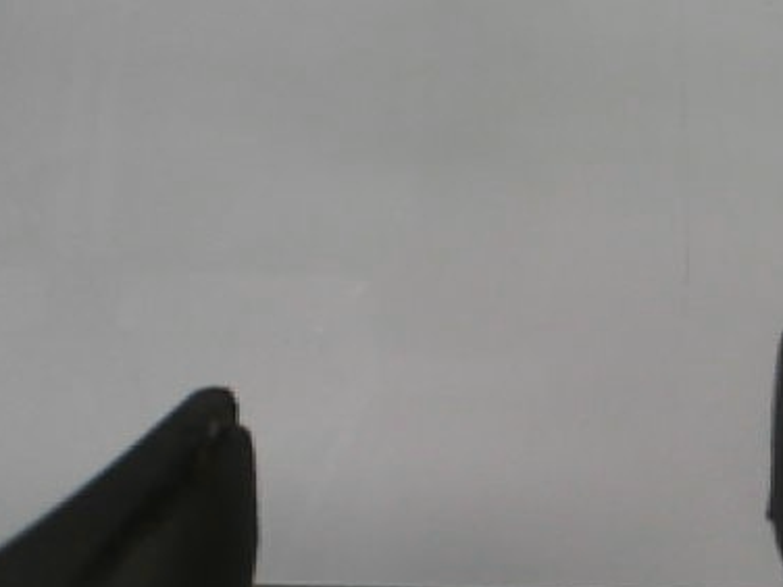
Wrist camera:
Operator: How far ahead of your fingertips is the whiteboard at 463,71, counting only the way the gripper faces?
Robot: 8.4 inches.
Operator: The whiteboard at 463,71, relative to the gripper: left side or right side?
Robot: Left.
